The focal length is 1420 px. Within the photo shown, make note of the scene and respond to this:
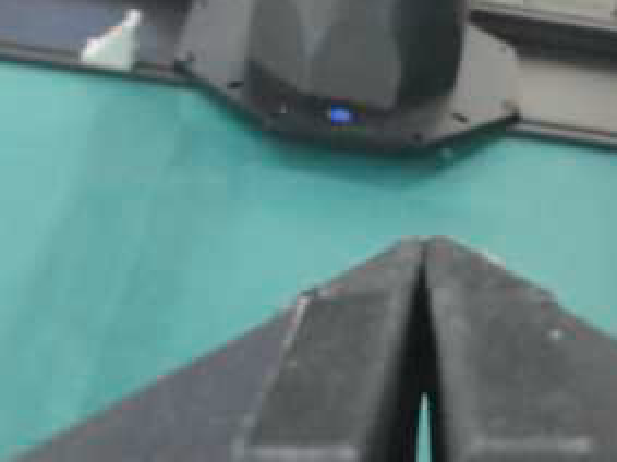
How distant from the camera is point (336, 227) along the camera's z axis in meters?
0.60

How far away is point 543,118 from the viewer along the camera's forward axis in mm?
711

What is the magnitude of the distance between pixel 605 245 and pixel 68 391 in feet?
0.84

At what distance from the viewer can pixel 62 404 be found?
0.48 m

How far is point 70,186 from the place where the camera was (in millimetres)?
607

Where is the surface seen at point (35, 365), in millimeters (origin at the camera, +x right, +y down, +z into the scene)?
(-94, 46, 501)

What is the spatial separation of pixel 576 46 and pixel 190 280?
345mm

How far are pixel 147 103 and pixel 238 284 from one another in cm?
15.4

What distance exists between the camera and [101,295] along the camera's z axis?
54.0 centimetres

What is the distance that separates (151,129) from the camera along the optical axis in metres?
0.66

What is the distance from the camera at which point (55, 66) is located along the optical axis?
0.70 meters

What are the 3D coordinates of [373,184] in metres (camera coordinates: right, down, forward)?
(0.029, -0.021, 0.639)

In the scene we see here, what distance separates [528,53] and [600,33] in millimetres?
44

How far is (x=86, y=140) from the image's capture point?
0.64 m

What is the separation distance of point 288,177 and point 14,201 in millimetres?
119

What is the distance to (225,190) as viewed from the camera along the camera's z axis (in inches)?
24.28

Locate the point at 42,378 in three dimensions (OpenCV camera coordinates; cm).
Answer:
(-9.1, 5.0, 49.5)
